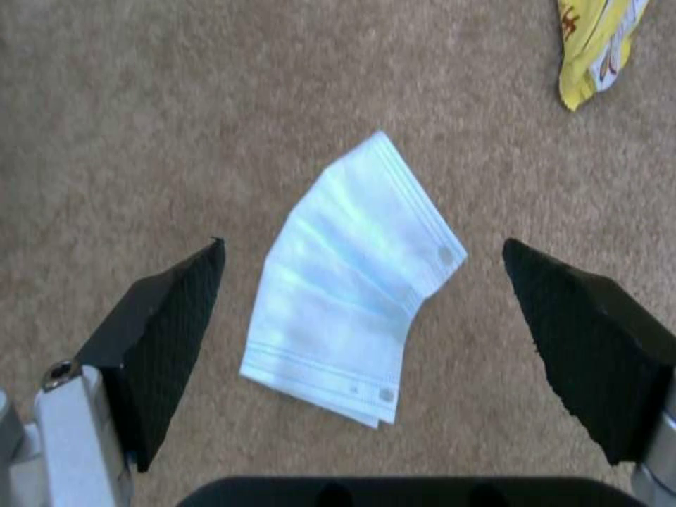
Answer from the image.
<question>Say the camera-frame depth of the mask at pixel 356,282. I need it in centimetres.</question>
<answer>19.6</answer>
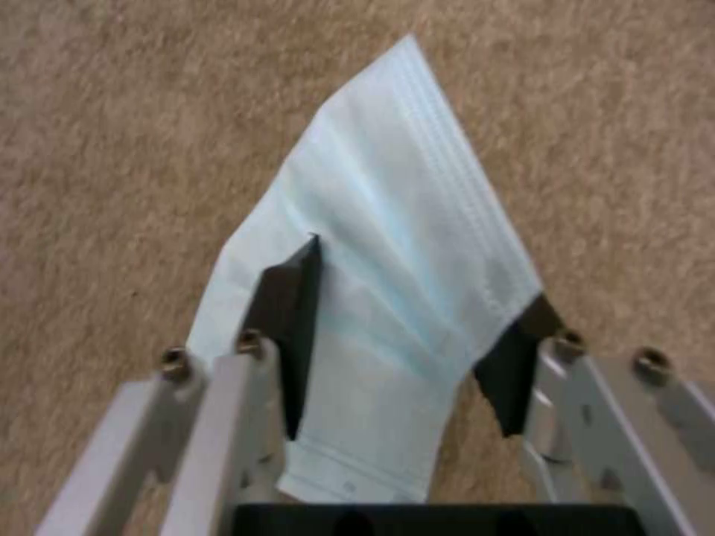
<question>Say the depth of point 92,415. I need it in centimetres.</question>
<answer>12.9</answer>
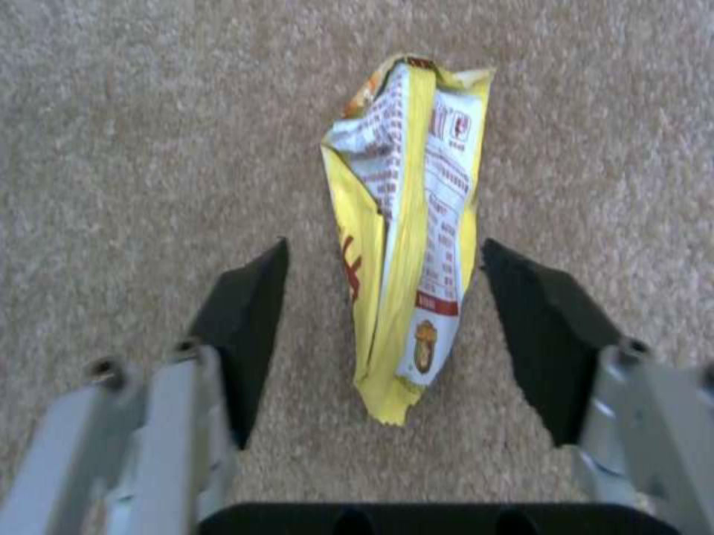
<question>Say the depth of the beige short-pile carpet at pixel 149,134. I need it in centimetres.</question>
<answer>15.8</answer>
